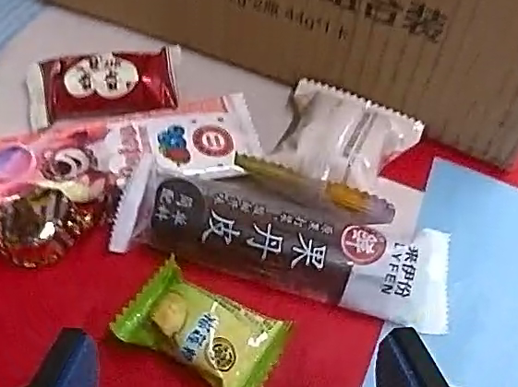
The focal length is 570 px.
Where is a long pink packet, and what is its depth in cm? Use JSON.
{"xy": [82, 164], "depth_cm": 18.5}
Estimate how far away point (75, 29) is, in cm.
24.6
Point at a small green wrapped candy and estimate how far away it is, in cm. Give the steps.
Pixel: (199, 332)
Edges: (138, 293), (270, 372)
Size in the image = √((270 - 138)² + (372 - 293)²) = 154 px
Actual size ≈ 4.2 cm
Depth = focal length × actual size / size in the image = 570 × 4.2 / 154 = 15.5 cm
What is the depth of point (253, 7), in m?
0.204
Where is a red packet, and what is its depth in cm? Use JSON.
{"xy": [105, 86], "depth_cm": 20.1}
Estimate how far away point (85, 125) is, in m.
0.196
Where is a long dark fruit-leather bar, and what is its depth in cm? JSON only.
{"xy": [276, 247], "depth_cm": 16.5}
